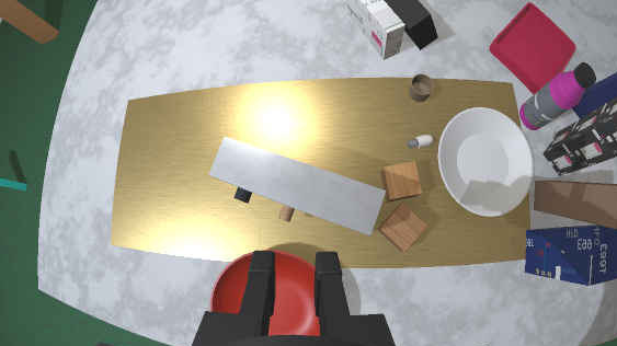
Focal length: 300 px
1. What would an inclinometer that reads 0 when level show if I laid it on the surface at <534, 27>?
Approximately 0°
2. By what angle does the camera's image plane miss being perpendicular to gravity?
Approximately 13°
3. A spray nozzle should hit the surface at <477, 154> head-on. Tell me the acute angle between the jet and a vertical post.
Approximately 0°
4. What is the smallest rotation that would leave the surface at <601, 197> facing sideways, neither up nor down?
Approximately 0°
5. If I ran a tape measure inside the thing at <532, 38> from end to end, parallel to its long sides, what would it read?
Approximately 16 centimeters
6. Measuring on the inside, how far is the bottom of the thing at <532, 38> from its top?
Approximately 2 centimeters
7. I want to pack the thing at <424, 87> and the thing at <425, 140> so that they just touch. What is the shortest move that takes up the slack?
Approximately 5 centimeters
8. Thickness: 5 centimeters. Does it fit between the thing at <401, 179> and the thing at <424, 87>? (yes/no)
Yes
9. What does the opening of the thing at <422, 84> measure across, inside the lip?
Approximately 3 centimeters
